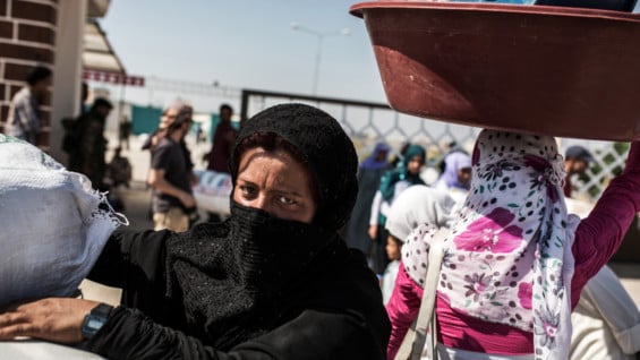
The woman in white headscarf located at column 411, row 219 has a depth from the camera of 4.78 m.
